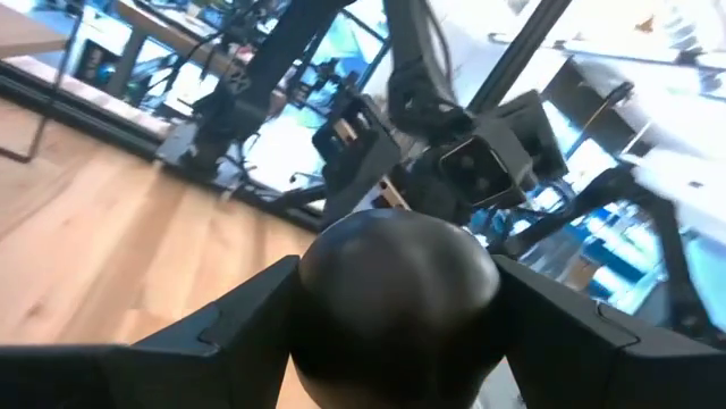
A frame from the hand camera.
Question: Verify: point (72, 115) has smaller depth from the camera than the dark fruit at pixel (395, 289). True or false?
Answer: false

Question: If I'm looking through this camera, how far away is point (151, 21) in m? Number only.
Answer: 1.53

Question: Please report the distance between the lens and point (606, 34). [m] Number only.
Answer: 3.21

